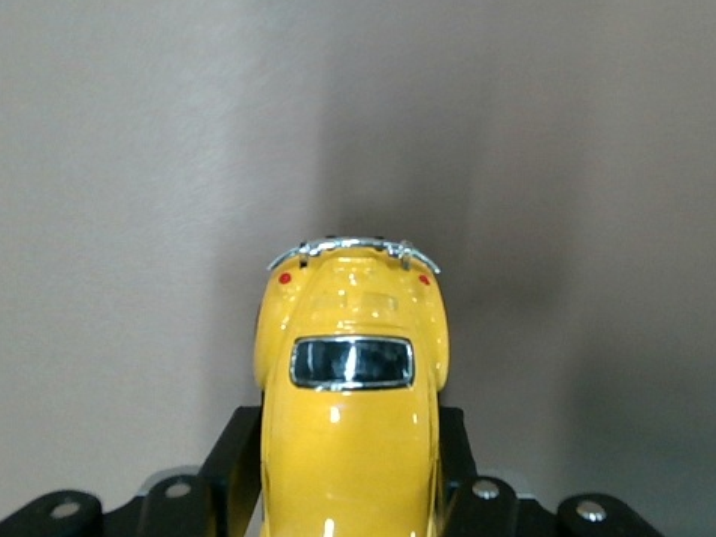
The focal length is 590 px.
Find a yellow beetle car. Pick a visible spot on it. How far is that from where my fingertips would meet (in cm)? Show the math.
Where the fingertips would meet: pixel (347, 439), depth ≈ 16.4 cm
Yellow beetle car: pixel (351, 331), depth ≈ 12.3 cm
Forward = object depth − fingertip depth = 12.3 − 16.4 = -4.1 cm
Right of the fingertips ≈ 0.3 cm
Down from the fingertips ≈ -3.8 cm
Distance = √(forward² + right² + down²) = √((-4.1)² + 0.3² + (-3.8)²) = 5.6 cm
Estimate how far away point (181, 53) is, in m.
0.191
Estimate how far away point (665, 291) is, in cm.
21.2
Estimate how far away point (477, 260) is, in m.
0.207
